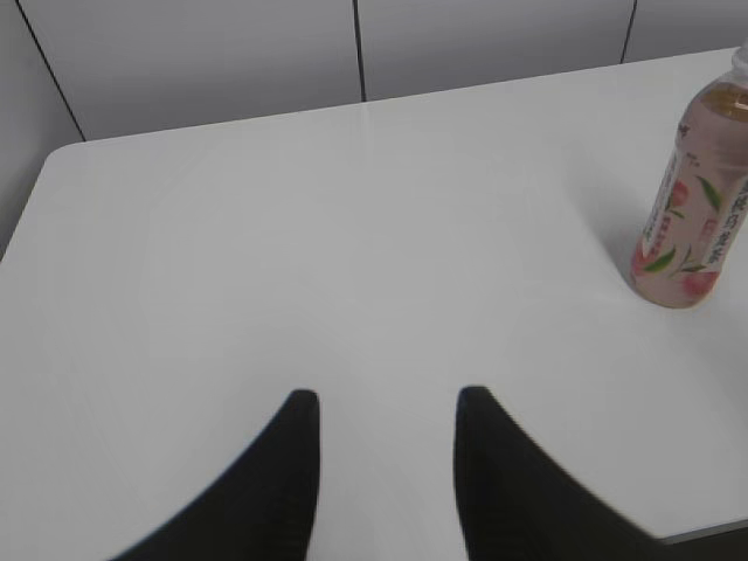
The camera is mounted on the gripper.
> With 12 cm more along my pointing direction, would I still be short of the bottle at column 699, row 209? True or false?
True.
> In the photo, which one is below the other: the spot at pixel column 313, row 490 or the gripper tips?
The spot at pixel column 313, row 490.
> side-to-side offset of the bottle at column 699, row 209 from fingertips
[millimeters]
Right by 219 mm.
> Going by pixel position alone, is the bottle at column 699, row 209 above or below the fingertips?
Above.
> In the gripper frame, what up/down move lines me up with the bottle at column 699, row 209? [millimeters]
Down by 35 mm.
